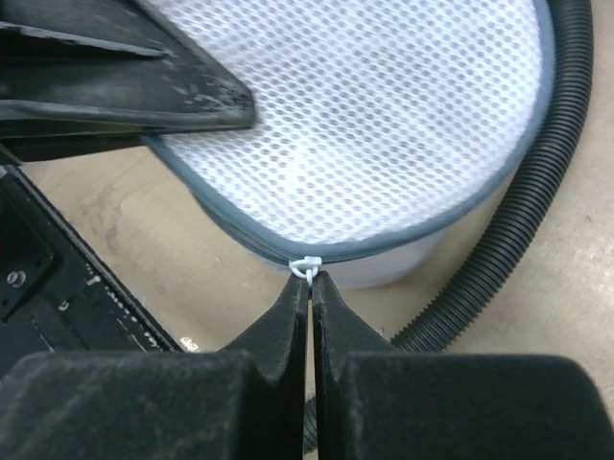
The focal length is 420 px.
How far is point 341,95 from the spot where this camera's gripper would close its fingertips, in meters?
0.07

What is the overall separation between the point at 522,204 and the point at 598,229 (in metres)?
0.05

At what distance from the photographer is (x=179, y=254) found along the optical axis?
1.039 ft

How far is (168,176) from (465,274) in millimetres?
242

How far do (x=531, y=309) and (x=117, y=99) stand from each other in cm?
22.8

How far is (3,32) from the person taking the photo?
111 mm

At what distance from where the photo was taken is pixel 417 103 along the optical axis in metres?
0.15

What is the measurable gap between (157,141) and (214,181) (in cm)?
2.3

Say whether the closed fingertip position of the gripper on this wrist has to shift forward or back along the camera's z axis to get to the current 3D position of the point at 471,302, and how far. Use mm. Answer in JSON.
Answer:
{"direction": "forward", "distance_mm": 78}

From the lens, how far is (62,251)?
13.68 inches

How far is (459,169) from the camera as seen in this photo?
5.86 inches

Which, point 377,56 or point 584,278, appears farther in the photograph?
point 584,278

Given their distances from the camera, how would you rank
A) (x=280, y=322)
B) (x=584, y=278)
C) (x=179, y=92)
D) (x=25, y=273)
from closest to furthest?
(x=280, y=322)
(x=179, y=92)
(x=584, y=278)
(x=25, y=273)

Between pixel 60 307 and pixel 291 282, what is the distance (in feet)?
0.92

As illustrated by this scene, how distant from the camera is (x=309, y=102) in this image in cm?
15.3

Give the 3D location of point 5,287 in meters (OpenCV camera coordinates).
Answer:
(-0.250, 0.047, 0.345)

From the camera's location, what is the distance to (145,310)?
0.31 meters

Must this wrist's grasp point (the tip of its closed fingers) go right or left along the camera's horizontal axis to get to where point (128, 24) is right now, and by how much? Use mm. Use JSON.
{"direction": "left", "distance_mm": 57}

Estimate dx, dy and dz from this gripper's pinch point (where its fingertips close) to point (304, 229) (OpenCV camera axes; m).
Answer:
(-0.002, -0.018, -0.008)

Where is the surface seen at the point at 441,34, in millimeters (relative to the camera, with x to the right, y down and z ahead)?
(51, -73, 156)

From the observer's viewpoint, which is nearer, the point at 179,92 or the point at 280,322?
the point at 280,322

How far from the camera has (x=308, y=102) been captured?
0.15 meters

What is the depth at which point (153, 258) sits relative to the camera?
323mm

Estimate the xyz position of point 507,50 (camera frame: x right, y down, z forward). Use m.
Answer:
(0.075, -0.067, 0.154)

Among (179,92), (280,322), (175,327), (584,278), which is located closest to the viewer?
(280,322)

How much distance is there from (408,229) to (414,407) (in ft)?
0.38
